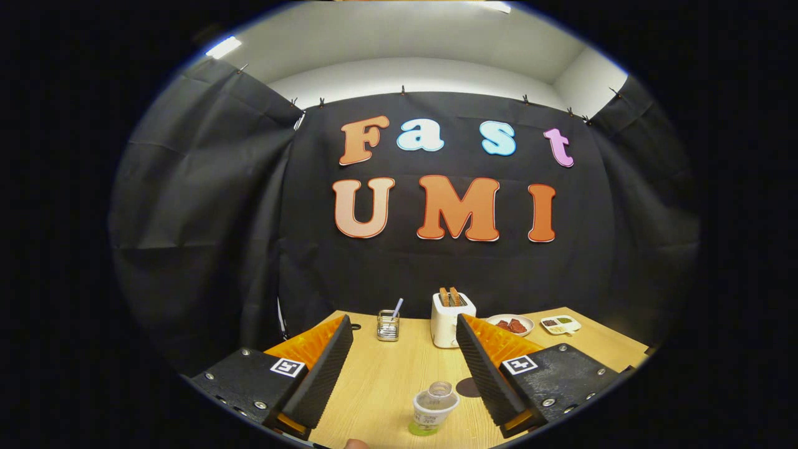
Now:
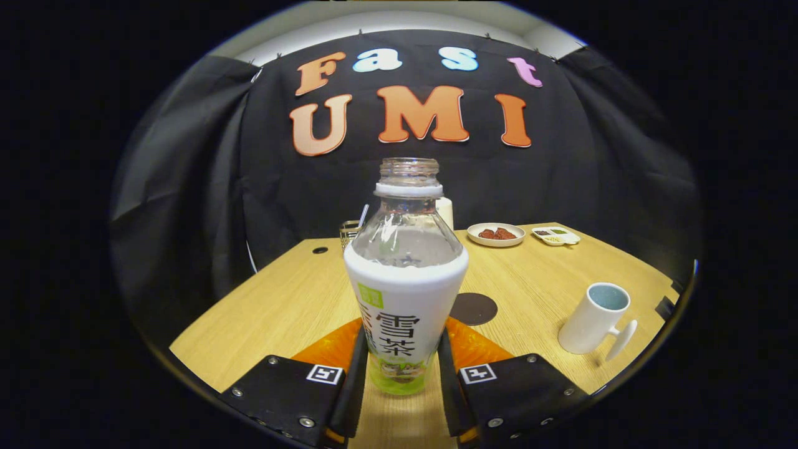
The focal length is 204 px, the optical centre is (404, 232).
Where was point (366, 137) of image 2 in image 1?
[405, 228]
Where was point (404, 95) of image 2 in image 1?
[445, 187]
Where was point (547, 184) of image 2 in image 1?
[563, 273]
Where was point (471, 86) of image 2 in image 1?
[507, 177]
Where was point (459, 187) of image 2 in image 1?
[483, 283]
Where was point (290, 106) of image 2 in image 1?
[334, 176]
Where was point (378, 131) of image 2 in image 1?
[417, 226]
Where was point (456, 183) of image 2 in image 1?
[482, 279]
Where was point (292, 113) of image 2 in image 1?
[335, 185]
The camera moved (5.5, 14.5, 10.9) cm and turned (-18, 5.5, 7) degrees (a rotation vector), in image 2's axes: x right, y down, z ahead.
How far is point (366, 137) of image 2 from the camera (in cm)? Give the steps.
Same point in image 1: (405, 228)
Lens distortion: too large to triangulate
Depth by eye ≈ 70.4 cm
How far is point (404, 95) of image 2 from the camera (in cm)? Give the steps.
Same point in image 1: (445, 187)
Lens distortion: too large to triangulate
Depth by eye ≈ 64.4 cm
